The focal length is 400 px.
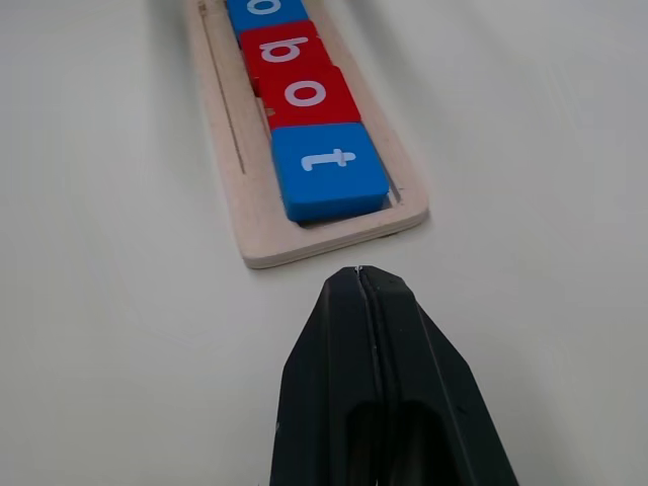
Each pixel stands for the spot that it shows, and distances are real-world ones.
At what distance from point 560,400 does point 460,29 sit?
0.161 metres

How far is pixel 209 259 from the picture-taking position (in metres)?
0.130

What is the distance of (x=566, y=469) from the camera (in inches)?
4.00

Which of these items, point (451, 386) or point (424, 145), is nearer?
point (451, 386)

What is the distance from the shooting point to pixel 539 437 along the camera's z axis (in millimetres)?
105

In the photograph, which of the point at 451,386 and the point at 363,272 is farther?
the point at 363,272

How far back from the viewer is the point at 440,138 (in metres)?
0.152

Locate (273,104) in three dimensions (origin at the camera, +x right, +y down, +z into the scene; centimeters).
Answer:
(-1.6, -5.0, 14.5)

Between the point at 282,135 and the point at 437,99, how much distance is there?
69mm

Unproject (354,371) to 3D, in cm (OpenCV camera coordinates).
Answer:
(0.5, 1.9, 6.0)

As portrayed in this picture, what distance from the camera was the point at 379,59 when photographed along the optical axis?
17.3cm

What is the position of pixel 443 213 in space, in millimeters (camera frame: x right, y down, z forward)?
(43, -10, 137)

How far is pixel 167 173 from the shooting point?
148 mm

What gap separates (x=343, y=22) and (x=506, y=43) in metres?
0.075

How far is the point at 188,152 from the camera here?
0.153 m

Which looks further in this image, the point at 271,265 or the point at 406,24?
the point at 406,24

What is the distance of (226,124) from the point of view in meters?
0.151

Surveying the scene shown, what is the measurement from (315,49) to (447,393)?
0.146 meters

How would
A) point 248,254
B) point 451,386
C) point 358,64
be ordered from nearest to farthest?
point 451,386 → point 248,254 → point 358,64

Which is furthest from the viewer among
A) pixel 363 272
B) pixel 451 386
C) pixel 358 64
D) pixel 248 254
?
pixel 358 64

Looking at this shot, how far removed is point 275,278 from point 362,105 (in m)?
0.079

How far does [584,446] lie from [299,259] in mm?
94

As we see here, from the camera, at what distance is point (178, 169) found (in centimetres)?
14.9
